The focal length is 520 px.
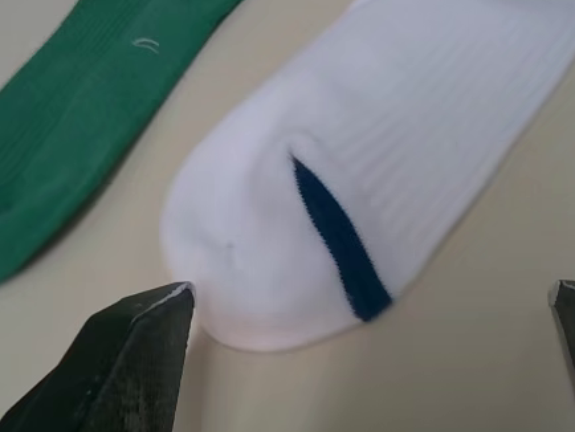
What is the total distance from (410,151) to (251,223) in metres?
0.04

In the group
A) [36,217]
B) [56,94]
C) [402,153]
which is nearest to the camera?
[402,153]

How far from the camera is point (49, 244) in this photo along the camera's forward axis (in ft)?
0.54

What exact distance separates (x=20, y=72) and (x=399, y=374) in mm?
210

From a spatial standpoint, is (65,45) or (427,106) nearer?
(427,106)

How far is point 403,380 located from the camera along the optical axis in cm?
10.1

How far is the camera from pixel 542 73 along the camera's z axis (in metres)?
0.13

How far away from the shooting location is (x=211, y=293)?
0.12 metres

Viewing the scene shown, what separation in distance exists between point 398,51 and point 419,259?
5.9 cm

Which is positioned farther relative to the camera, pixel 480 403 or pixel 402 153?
pixel 402 153

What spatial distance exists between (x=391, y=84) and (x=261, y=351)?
7.3 centimetres

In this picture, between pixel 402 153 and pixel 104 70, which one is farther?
pixel 104 70

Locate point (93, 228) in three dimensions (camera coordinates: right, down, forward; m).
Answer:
(-0.058, 0.004, 0.162)

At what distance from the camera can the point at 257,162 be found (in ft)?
0.42

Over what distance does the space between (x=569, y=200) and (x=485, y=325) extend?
0.04 m

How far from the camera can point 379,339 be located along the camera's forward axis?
0.351 feet

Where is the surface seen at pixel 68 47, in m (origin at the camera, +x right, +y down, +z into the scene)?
(-0.092, -0.071, 0.232)

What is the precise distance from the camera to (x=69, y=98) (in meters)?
0.20

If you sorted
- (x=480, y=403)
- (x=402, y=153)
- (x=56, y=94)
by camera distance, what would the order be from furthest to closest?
1. (x=56, y=94)
2. (x=402, y=153)
3. (x=480, y=403)

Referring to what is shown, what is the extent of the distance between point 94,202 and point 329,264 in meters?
0.09

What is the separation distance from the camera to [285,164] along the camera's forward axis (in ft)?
0.40

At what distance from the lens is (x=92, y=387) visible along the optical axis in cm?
6.3

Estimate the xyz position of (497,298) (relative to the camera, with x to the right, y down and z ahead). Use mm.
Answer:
(43, 17, 104)
